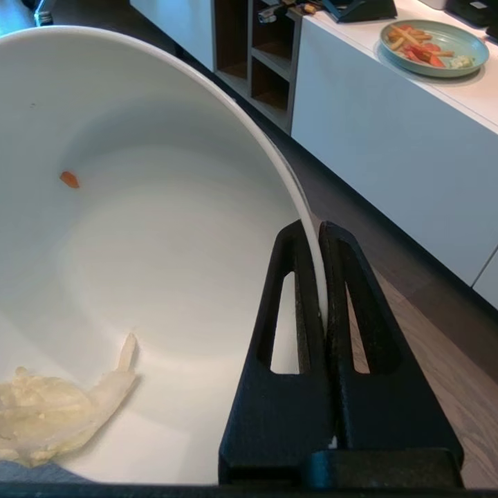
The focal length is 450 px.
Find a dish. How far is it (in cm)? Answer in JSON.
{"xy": [430, 47], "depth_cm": 82.9}
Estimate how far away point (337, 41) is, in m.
0.86
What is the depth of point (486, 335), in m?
0.93
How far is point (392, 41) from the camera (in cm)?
83.3
